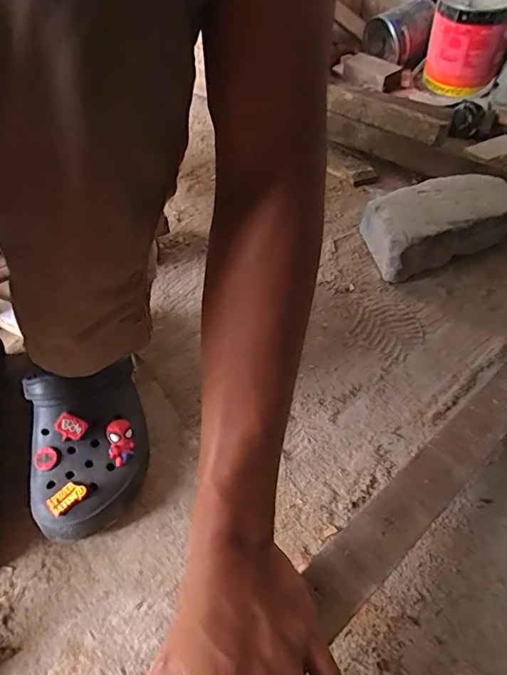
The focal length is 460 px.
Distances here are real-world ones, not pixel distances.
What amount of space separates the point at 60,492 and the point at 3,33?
0.353m

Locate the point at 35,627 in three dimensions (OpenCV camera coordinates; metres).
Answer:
(-0.181, 0.242, 0.392)

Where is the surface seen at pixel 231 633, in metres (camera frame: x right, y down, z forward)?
(-0.013, 0.172, 0.265)

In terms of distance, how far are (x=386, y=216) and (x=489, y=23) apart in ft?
1.736

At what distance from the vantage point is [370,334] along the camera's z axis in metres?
0.572

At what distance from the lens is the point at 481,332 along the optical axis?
0.579 metres

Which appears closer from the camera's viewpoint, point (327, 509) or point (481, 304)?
point (327, 509)

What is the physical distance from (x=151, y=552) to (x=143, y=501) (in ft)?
0.161

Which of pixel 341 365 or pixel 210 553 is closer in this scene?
pixel 210 553

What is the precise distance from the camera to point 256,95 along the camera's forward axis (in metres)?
0.229

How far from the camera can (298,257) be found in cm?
28.3

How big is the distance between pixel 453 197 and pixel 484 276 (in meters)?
0.119

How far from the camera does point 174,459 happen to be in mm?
478

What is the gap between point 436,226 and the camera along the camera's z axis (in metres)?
0.601

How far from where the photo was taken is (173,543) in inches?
16.89

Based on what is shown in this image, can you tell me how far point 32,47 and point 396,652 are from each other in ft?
1.487

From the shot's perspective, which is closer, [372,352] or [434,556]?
[434,556]

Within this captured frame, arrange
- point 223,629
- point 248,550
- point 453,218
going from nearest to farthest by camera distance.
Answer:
point 223,629, point 248,550, point 453,218

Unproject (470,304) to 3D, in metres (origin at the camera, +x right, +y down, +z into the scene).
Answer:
(0.295, -0.045, 0.614)

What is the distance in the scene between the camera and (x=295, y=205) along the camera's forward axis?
262 millimetres

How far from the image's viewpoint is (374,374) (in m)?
0.536

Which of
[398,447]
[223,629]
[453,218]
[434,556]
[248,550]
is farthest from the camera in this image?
[453,218]

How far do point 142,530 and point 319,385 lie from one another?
237mm
